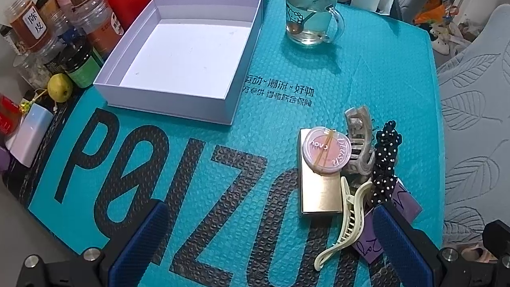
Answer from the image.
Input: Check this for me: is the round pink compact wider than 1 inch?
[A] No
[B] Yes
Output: B
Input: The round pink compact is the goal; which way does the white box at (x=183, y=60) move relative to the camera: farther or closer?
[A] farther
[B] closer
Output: B
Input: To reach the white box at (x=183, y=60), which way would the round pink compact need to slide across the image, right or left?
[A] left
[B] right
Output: A
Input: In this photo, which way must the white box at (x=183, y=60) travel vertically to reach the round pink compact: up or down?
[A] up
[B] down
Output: B
